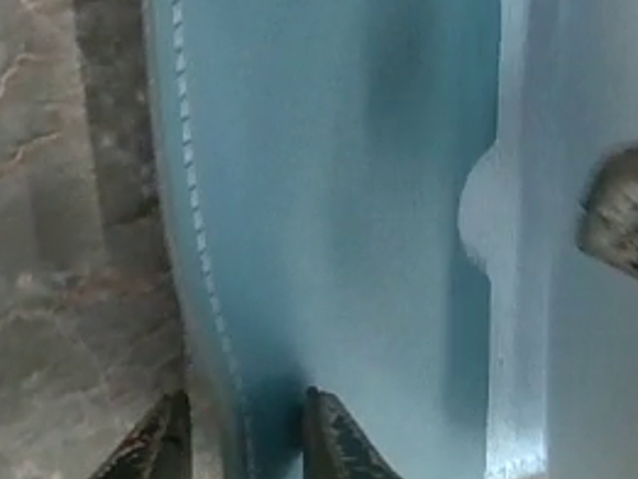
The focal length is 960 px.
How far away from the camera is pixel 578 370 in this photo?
0.532 ft

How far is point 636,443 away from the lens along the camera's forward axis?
151 millimetres

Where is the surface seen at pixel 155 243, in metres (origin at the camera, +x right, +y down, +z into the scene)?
(-0.025, 0.001, 0.146)

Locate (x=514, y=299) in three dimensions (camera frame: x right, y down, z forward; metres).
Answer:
(0.034, 0.011, 0.170)

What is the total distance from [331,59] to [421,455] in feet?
0.233

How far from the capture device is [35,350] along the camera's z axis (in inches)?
5.64

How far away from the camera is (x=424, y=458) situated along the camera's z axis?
16.9cm

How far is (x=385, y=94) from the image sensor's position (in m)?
0.149

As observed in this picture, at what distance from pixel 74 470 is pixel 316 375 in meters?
0.042

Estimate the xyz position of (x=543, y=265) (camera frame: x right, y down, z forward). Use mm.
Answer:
(38, 5, 165)

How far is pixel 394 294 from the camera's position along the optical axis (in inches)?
6.20

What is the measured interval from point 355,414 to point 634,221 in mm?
66

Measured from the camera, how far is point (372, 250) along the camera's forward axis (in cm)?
15.4

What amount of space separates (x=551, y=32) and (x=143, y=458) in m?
0.093

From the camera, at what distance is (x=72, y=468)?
0.490 ft

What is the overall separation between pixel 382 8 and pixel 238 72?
2.5 cm

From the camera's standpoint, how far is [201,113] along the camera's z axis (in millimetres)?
135

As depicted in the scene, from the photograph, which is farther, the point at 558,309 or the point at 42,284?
the point at 558,309

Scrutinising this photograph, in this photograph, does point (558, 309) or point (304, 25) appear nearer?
point (304, 25)
